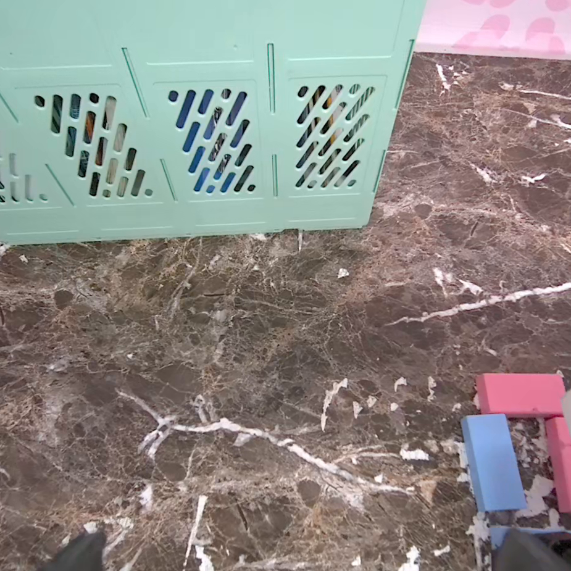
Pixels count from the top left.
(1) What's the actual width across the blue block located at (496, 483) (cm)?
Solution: 3.3 cm
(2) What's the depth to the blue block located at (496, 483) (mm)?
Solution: 282 mm
